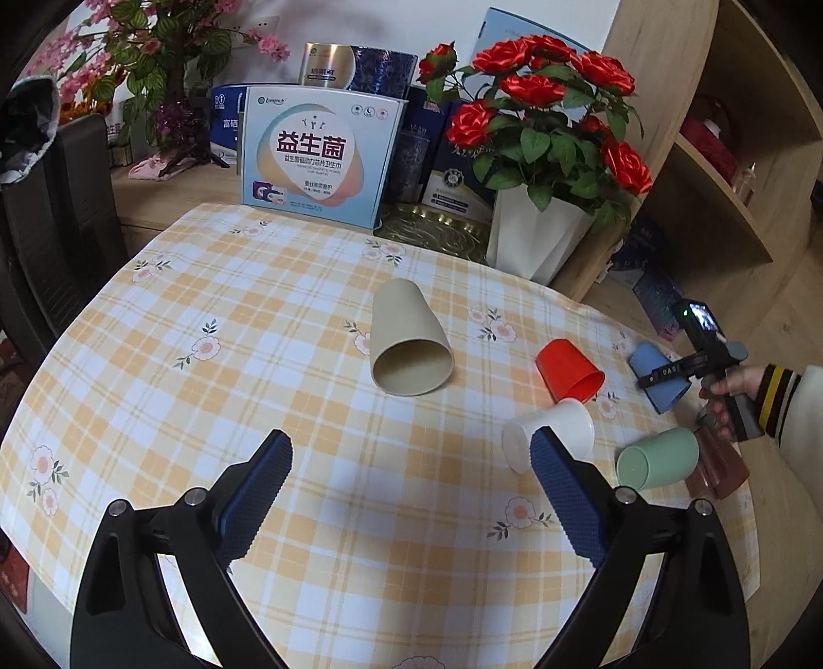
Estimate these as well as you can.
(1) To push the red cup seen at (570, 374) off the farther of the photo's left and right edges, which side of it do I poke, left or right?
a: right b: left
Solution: a
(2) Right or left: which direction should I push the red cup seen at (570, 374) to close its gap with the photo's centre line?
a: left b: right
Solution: a
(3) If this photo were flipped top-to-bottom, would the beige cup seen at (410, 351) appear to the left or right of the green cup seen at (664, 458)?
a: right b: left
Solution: b
